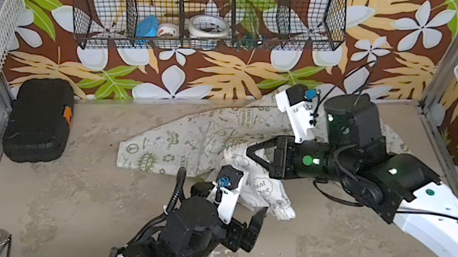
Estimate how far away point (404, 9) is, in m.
1.045
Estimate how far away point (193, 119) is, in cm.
114.3
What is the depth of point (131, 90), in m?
1.251
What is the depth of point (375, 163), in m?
0.573
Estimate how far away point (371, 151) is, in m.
0.585
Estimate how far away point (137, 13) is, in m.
1.014
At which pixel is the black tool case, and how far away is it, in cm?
(41, 114), 112.4 cm
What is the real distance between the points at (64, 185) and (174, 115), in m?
0.349
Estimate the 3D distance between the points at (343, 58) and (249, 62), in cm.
24.6
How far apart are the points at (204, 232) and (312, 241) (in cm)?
44.3
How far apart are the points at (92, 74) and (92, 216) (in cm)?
40.7
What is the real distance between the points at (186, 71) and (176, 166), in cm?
29.2
